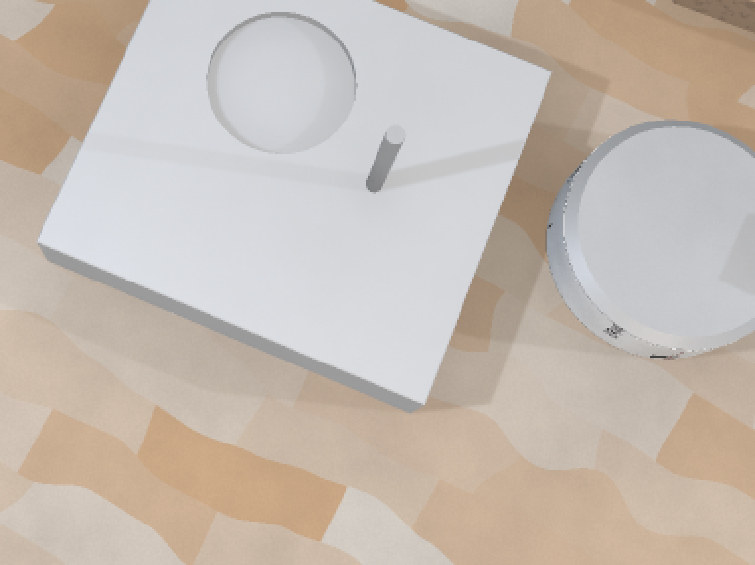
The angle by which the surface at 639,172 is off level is 0°.
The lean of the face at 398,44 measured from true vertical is 90°.
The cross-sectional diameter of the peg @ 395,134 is 0.6 centimetres.
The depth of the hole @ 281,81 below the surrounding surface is 0.5 centimetres.
